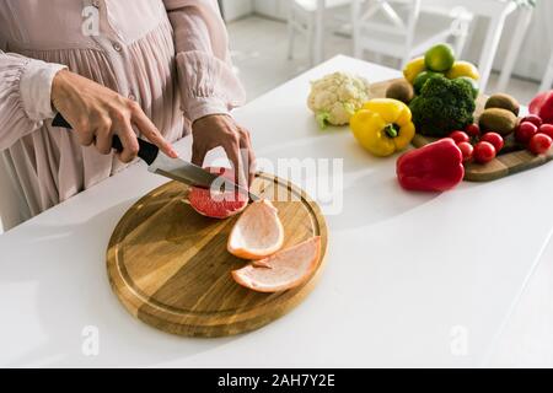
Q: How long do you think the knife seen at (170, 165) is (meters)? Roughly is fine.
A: 0.3 m
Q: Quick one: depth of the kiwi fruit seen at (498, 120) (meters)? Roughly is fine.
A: 1.2 m
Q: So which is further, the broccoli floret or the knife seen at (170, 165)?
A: the broccoli floret
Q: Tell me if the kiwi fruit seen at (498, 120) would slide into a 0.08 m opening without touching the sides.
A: yes
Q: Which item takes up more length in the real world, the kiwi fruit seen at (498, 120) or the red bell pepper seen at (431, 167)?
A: the red bell pepper
